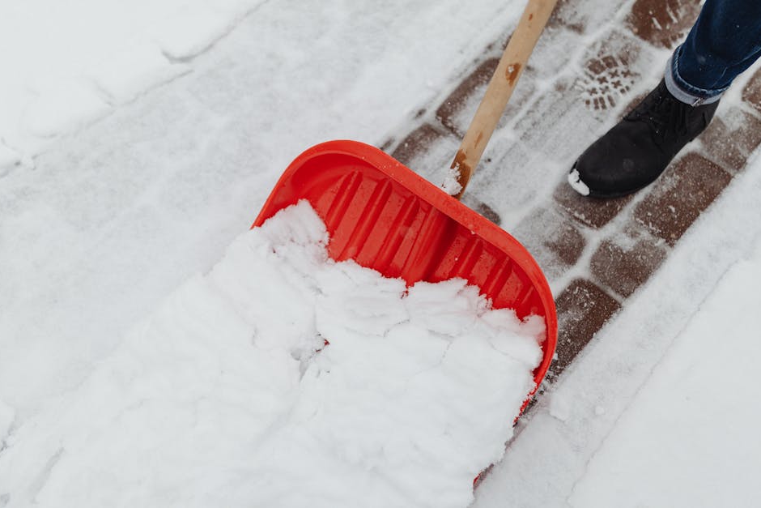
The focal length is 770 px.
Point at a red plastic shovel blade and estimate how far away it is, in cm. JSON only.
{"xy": [412, 231], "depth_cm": 114.0}
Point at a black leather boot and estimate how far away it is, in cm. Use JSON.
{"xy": [639, 146], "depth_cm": 133.9}
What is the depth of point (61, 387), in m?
1.23
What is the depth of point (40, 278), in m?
1.30
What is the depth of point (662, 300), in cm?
130.3
